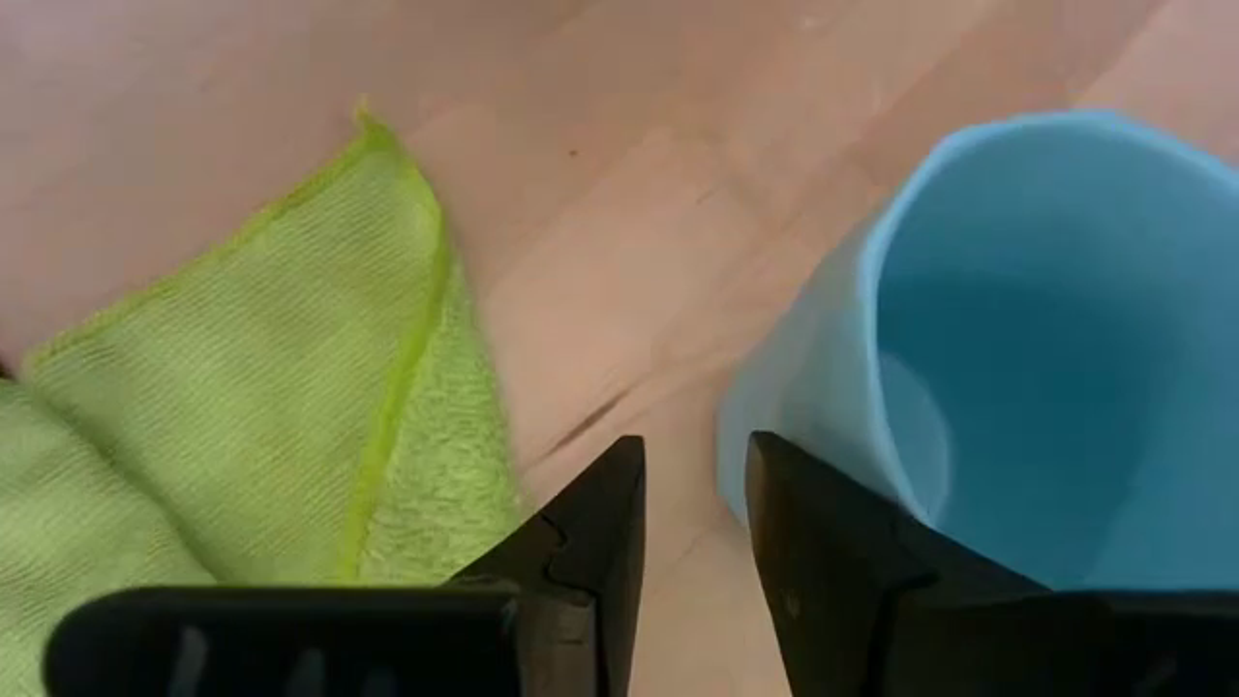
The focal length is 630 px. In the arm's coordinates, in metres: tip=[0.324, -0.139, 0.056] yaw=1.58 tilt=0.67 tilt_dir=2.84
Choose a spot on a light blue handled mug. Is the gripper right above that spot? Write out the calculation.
Light blue handled mug: at (996, 361)
Where the gripper would land: (611, 490)
Gap right in the image ≈ 0.087 m
Gap up in the image ≈ 0.029 m
Image right, in the arm's axes = (cos(yaw), sin(yaw)) = (cos(1.58), sin(1.58)) = (-0.009, 1.000)
Image up, in the arm's axes = (-sin(yaw), cos(yaw)) = (-1.000, -0.009)
Move = gap right * image right + gap up * image up = 0.087 * (-0.009, 1.000) + 0.029 * (-1.000, -0.009) = (-0.030, 0.087) m
Target = tip + move = (0.324, -0.139) + (-0.030, 0.087) = (0.294, -0.052) m
Distance to move = sqrt((-0.030)^2 + 0.087^2) = 0.092 m
Lined up (within 0.02 m)? 0.092 >= 0.02, so no
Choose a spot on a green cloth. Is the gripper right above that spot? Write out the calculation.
Green cloth: at (256, 436)
Where the gripper would land: (611, 490)
Gap right in the image ≈ -0.089 m
Gap up in the image ≈ 0.013 m
Image right, in the arm's axes = (cos(yaw), sin(yaw)) = (cos(1.58), sin(1.58)) = (-0.009, 1.000)
Image up, in the arm's axes = (-sin(yaw), cos(yaw)) = (-1.000, -0.009)
Move = gap right * image right + gap up * image up = -0.089 * (-0.009, 1.000) + 0.013 * (-1.000, -0.009) = (-0.012, -0.089) m
Target = tip + move = (0.324, -0.139) + (-0.012, -0.089) = (0.312, -0.228) m
Distance to move = sqrt((-0.012)^2 + (-0.089)^2) = 0.090 m
Lined up (within 0.02 m)? 0.090 >= 0.02, so no
